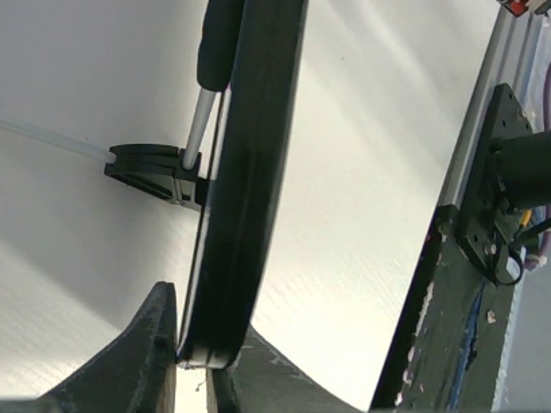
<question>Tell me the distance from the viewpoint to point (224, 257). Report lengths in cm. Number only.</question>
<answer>7.2</answer>
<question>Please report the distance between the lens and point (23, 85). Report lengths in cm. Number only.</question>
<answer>22.8</answer>
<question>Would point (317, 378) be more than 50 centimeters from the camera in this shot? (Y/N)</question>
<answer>N</answer>
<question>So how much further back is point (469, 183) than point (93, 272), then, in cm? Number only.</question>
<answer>25.7</answer>
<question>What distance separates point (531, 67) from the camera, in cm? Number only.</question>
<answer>64.7</answer>
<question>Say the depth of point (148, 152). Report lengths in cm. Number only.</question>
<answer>23.6</answer>
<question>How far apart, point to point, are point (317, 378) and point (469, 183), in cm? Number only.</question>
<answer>23.8</answer>
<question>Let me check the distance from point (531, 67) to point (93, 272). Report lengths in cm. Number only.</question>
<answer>55.8</answer>
